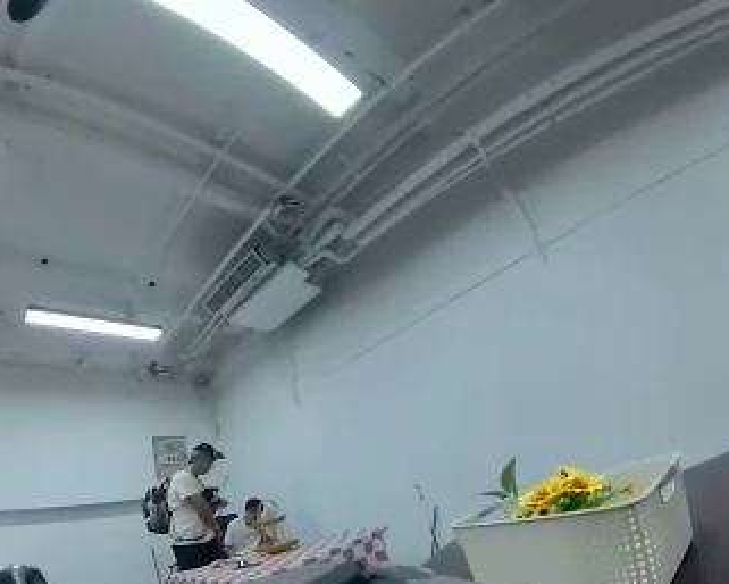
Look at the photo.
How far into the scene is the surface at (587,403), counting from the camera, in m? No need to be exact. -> approx. 1.7 metres
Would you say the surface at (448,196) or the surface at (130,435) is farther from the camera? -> the surface at (130,435)
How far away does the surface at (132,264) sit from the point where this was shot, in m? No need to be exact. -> approx. 2.9 metres
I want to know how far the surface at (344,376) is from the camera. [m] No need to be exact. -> approx. 2.9 metres
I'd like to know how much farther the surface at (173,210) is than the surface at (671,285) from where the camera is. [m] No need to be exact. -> approx. 1.1 metres
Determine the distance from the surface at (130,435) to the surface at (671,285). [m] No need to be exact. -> approx. 5.0 metres
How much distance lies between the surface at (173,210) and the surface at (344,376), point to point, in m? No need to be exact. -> approx. 2.0 metres
